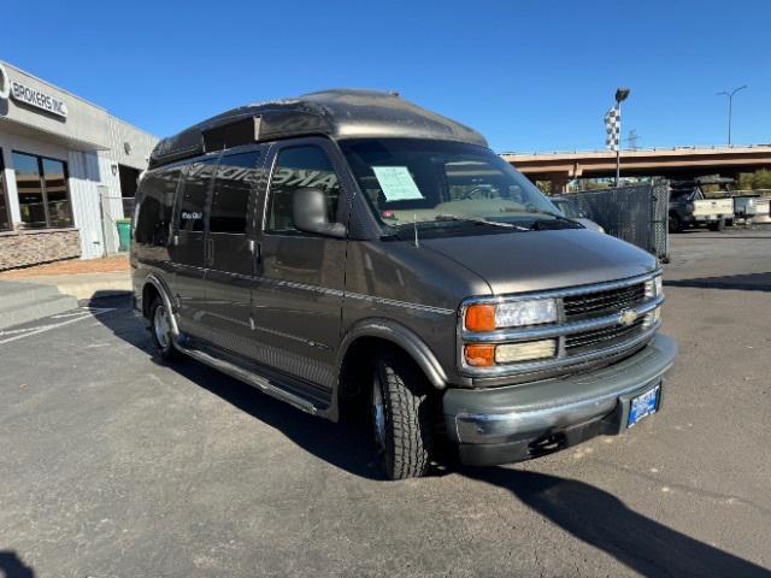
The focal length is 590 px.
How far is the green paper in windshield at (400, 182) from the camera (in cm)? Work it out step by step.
Edge pixels: (372, 167), (423, 197)
Actual span ≈ 38.0 cm
Span in the image = sqrt((423 - 372)^2 + (197 - 167)^2) = 59 px
Distance = focal length * actual span / span in the image = 590 * 38.0 / 59 = 380.0 cm
